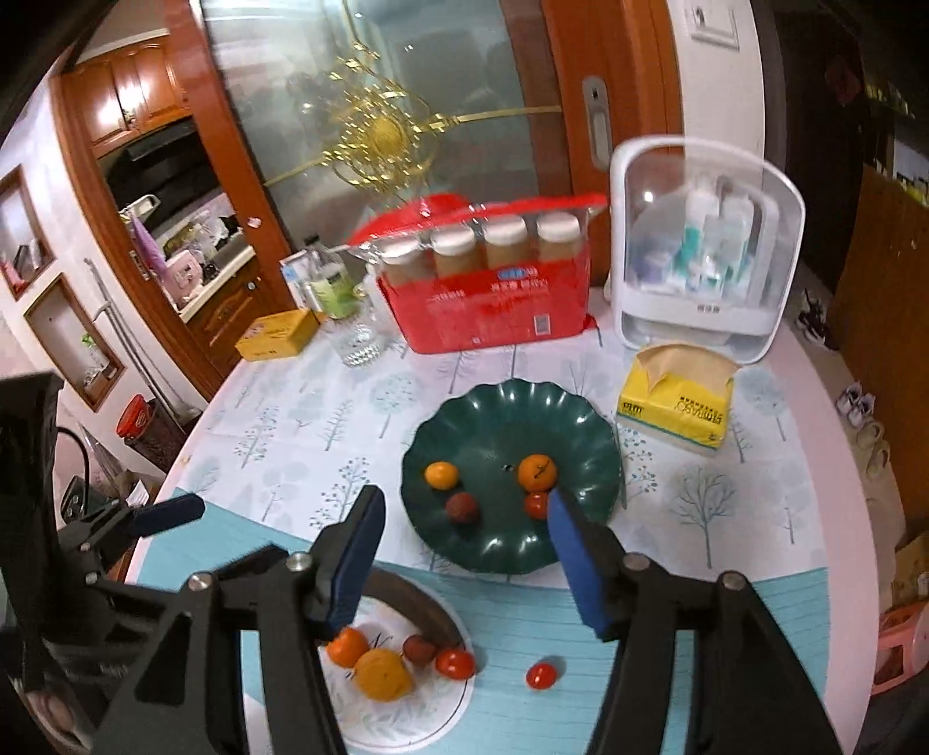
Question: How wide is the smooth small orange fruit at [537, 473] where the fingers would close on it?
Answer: 41 millimetres

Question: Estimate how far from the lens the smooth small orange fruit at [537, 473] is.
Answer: 345 millimetres

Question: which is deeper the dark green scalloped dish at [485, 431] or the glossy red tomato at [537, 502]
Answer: the dark green scalloped dish

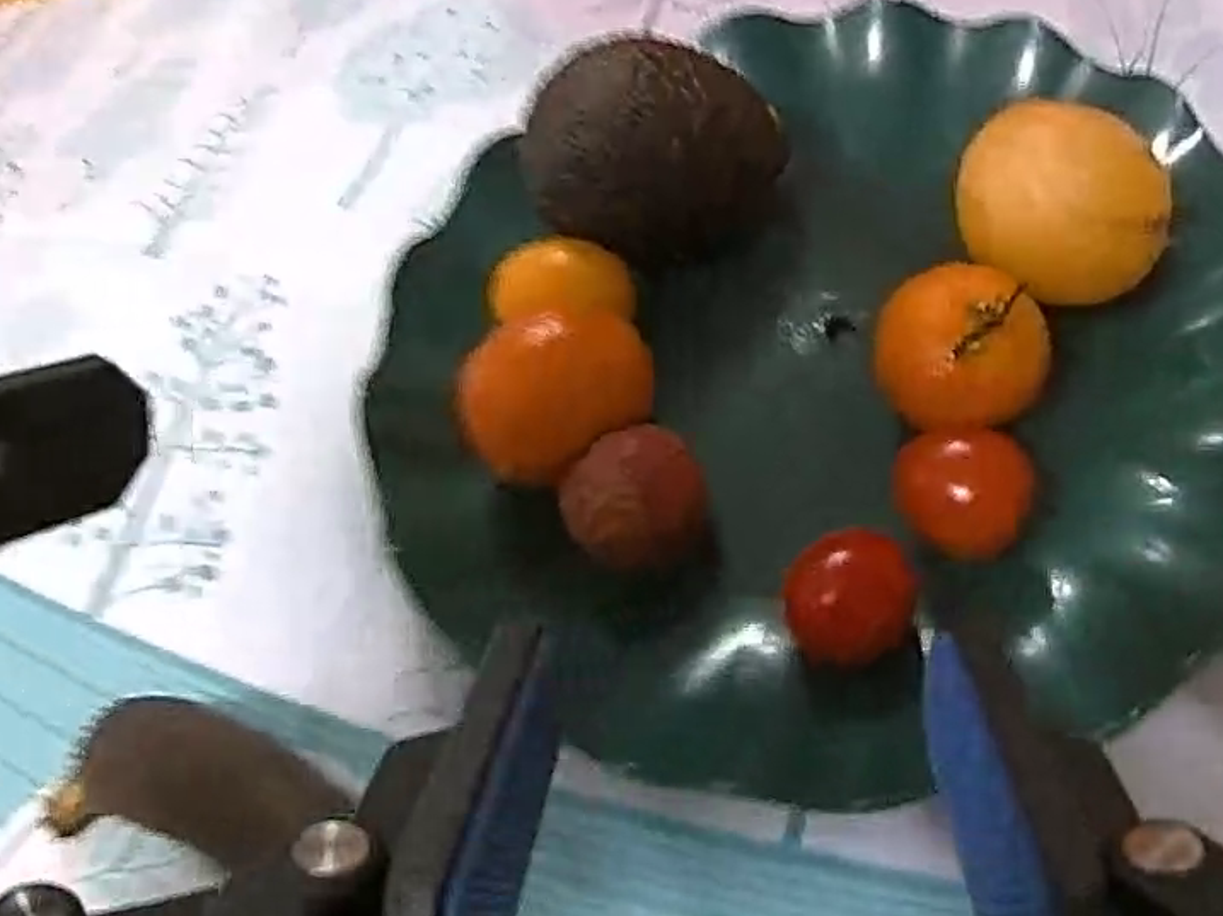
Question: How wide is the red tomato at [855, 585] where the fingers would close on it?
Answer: 28 millimetres

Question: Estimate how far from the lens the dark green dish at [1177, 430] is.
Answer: 232 millimetres

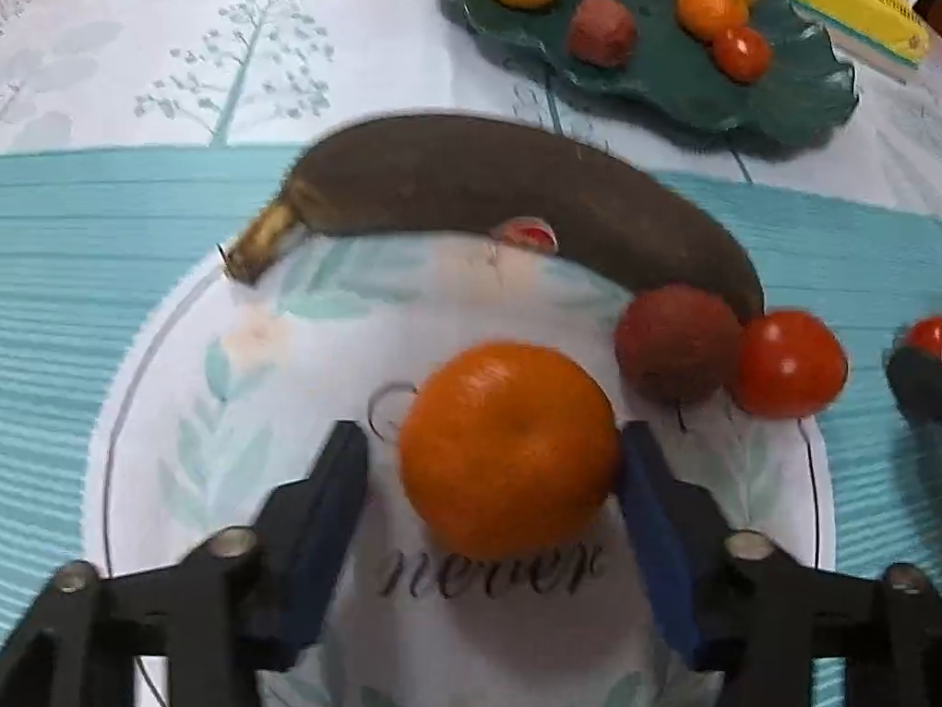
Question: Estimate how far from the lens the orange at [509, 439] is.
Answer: 99 millimetres

